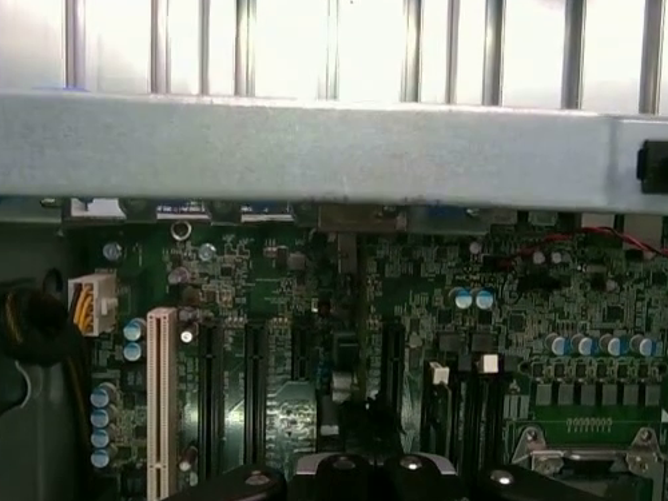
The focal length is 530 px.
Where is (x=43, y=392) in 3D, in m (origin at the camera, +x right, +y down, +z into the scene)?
(-0.116, 0.056, 0.208)

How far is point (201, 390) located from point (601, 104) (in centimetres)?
23.4

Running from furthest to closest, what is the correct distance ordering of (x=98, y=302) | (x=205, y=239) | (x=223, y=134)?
(x=205, y=239), (x=98, y=302), (x=223, y=134)

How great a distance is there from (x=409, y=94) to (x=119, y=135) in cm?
19.1

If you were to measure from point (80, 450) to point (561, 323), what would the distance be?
0.739 feet

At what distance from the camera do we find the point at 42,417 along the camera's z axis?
20.8cm

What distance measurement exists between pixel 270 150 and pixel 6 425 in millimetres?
167

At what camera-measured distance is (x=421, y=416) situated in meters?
0.239

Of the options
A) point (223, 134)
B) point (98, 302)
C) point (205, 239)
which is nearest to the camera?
point (223, 134)

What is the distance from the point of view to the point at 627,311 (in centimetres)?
24.1

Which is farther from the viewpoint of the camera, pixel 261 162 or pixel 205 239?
pixel 205 239

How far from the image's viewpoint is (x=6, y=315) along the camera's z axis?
0.566 ft

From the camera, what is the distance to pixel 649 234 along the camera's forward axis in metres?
0.211

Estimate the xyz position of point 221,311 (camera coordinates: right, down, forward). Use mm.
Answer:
(-50, 27, 235)

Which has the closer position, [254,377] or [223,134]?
[223,134]

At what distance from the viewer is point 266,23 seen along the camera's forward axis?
0.247 m

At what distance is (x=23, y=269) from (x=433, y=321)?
168 mm

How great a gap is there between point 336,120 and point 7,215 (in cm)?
8.8

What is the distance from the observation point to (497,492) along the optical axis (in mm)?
98

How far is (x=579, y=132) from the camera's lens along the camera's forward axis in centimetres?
8.7

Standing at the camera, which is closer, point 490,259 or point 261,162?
point 261,162

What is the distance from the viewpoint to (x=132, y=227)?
232mm

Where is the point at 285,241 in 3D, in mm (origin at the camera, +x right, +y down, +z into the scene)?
(-22, -4, 235)
